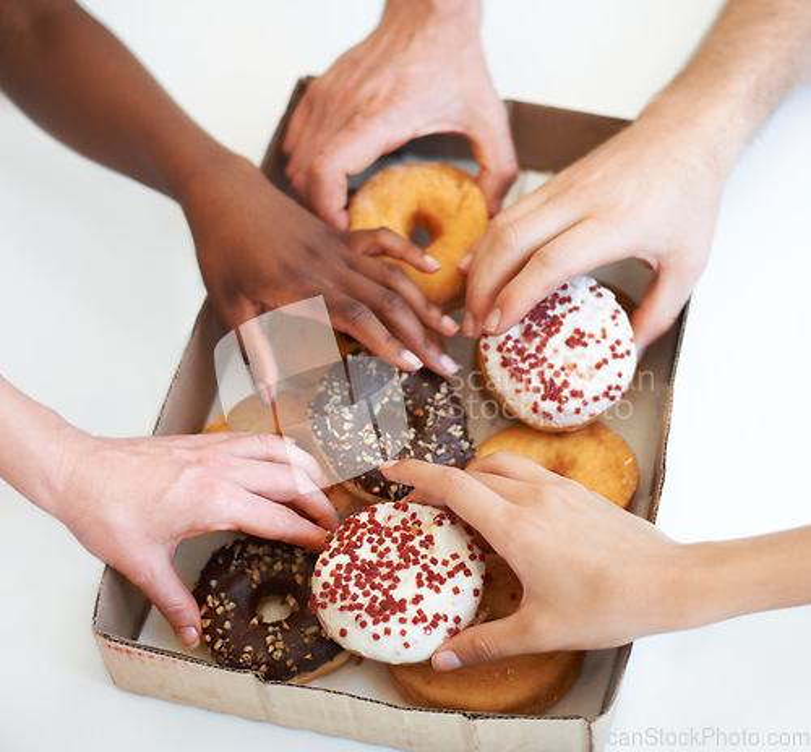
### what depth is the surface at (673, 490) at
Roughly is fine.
It's roughly 79 cm from the lens.

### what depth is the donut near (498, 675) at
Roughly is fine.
It's roughly 72 cm from the lens.

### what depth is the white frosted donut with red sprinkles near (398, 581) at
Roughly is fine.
It's roughly 72 cm from the lens.

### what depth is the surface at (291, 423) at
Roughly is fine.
It's roughly 80 cm from the lens.

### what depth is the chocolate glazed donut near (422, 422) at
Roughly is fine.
It's roughly 79 cm from the lens.

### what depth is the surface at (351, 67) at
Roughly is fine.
It's roughly 91 cm from the lens.

